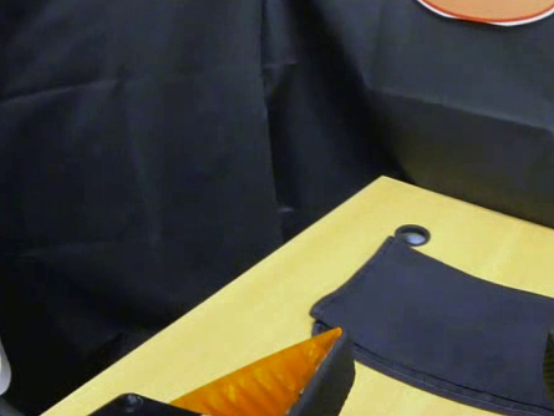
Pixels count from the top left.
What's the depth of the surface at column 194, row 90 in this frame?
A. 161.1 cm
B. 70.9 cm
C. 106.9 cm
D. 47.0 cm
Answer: B
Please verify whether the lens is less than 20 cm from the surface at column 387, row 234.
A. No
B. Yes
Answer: A
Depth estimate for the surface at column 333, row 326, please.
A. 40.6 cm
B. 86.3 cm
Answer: A
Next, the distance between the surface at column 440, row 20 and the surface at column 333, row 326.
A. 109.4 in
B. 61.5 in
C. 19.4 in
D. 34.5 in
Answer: C
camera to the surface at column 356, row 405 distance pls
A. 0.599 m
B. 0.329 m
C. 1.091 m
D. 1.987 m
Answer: B
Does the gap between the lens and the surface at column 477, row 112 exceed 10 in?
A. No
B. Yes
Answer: B
